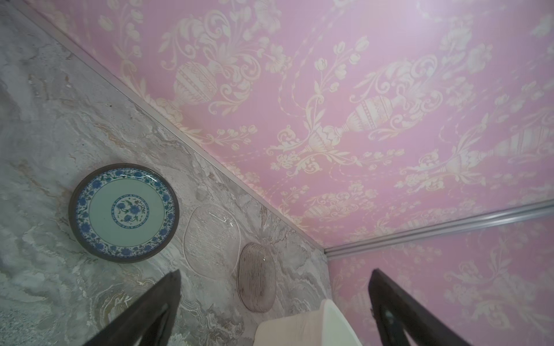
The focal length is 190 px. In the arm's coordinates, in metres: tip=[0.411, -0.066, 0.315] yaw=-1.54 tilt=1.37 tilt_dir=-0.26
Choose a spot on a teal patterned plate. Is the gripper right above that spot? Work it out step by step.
Teal patterned plate: pixel (123, 212)
Going straight down, the gripper lands at: (61, 326)
Error right in the picture ≈ -0.004 m
Error up in the picture ≈ 0.137 m
Picture right, in the arm's axes = (cos(yaw), sin(yaw)) = (cos(-1.54), sin(-1.54)) = (0.031, -1.000)
Picture up, in the arm's axes = (-sin(yaw), cos(yaw)) = (1.000, 0.031)
Move = error right · picture right + error up · picture up = -0.004 · (0.031, -1.000) + 0.137 · (1.000, 0.031) = (0.137, 0.008) m
New position = tip + move = (0.411, -0.066) + (0.137, 0.008) = (0.548, -0.058) m
Length of the move = √(0.137² + 0.008²) = 0.137 m
Lined up (within 0.02 m)? 0.137 ≥ 0.02, so no
